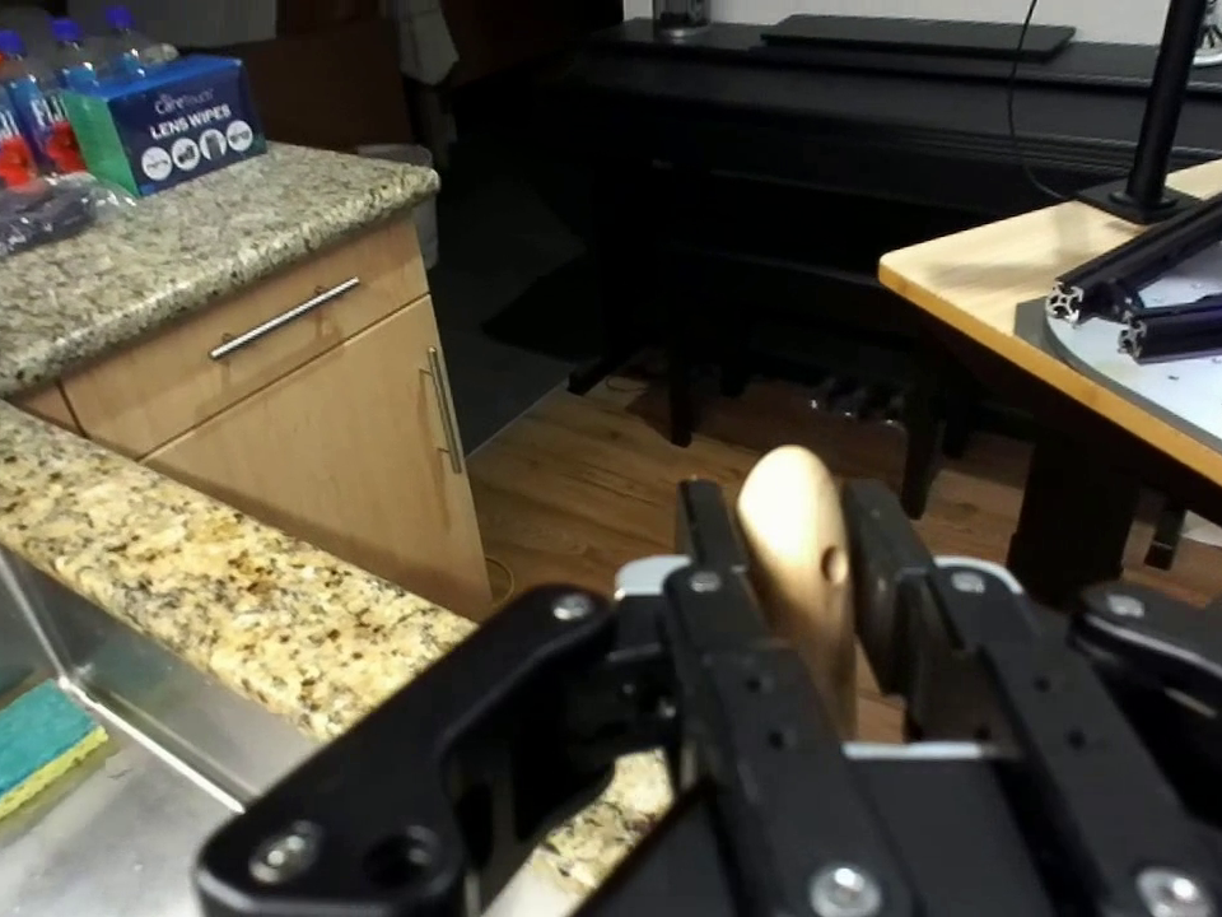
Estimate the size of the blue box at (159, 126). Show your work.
Real size: about 20.3 cm
Edge pixels: (81, 149), (252, 101)
Apparent size = sqrt((252 - 81)^2 + (149 - 101)^2) = 178 px
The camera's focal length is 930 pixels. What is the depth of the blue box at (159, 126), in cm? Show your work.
Depth = focal length * real size / apparent size = 930 * 20.3 / 178 = 106.1 cm
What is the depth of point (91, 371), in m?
0.87
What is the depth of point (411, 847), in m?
0.09
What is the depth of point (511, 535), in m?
1.84
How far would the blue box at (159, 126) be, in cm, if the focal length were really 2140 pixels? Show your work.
Depth = focal length * real size / apparent size = 2140 * 20.3 / 178 = 244.1 cm
